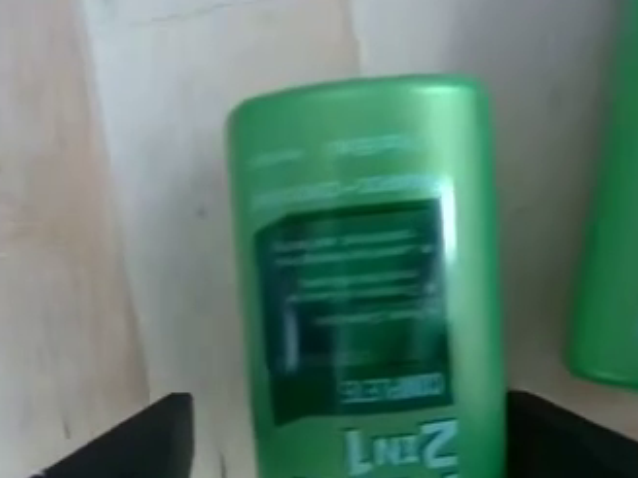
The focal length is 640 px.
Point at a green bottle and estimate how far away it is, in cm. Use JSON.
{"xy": [358, 154], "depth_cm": 7.7}
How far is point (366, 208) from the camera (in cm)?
7.7
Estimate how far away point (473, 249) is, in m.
0.081
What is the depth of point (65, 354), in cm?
11.2
